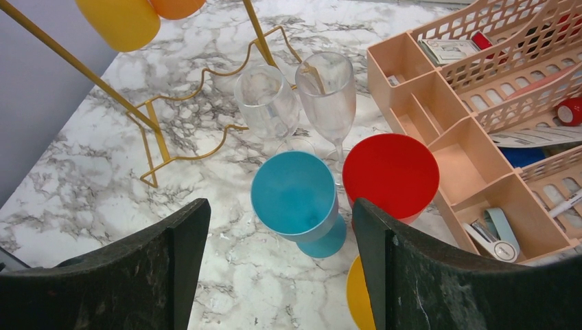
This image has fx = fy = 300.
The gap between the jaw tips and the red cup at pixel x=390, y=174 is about 16.8 cm.
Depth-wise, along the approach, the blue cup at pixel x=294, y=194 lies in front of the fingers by 12.0 cm.
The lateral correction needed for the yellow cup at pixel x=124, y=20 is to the left.
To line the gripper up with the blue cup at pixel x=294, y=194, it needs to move 0.7 cm to the right.
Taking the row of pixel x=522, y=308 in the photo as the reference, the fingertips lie above it.
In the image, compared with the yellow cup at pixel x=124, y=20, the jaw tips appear lower.
